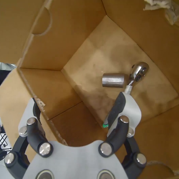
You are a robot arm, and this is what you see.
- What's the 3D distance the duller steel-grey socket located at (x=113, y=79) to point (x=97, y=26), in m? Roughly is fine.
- 0.17 m
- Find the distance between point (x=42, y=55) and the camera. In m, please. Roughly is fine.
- 0.19 m
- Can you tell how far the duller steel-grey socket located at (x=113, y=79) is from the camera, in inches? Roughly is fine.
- 9 in
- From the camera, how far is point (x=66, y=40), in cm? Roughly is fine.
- 20 cm
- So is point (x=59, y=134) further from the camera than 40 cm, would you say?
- No
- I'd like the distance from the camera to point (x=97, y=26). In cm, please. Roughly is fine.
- 24 cm
